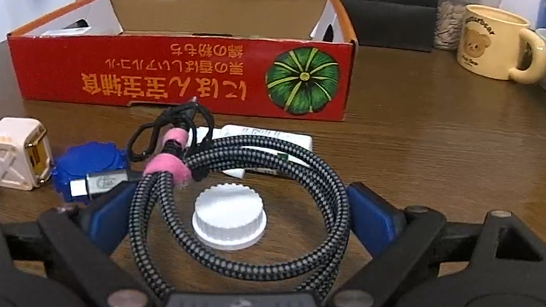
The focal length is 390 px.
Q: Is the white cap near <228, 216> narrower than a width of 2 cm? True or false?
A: False
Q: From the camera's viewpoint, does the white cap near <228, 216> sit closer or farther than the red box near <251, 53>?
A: closer
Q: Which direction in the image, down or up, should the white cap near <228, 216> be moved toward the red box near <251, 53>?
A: up
